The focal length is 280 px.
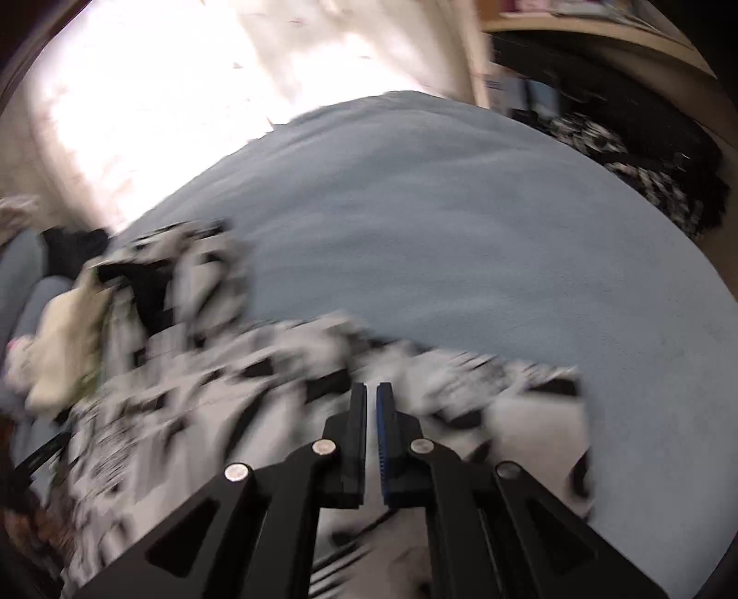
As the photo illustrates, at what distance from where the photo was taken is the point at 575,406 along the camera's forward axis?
4.36 inches

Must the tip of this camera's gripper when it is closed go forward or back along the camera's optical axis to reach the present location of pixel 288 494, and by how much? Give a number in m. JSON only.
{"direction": "back", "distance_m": 0.072}

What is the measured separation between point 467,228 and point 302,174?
0.28 m

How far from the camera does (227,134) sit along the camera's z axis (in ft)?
2.44

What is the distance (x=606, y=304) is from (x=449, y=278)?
4.53 inches

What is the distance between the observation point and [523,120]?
1.948ft

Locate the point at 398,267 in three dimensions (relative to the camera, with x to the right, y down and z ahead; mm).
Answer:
(22, -38, 211)

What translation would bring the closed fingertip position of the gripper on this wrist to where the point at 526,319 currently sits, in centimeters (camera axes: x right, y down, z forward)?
(9.6, -3.5, 2.5)

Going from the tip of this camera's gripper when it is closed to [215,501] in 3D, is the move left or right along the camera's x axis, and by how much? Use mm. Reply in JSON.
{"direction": "left", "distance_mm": 40}

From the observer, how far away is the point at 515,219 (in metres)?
0.21

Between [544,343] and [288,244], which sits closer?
[544,343]

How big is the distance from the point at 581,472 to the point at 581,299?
110 mm

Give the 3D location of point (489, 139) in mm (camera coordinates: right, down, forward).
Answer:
(171, -252, 316)

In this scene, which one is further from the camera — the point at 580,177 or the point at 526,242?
the point at 580,177

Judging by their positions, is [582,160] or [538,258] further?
[582,160]

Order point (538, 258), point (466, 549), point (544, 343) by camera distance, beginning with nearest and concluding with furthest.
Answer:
1. point (466, 549)
2. point (544, 343)
3. point (538, 258)

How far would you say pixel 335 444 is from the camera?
78 mm

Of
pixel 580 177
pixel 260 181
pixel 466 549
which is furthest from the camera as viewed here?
pixel 260 181

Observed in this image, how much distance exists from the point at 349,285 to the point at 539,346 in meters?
0.14

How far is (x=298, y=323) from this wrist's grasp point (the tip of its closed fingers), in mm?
92

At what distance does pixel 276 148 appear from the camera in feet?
1.81

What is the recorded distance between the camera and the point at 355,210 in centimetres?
27.7

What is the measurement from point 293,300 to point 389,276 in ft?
0.26

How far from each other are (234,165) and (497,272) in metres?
0.71

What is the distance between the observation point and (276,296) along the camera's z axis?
0.751ft

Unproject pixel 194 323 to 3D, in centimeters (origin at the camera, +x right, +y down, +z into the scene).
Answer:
(-16.0, 0.5, 22.4)

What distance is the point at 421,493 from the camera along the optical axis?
64 mm
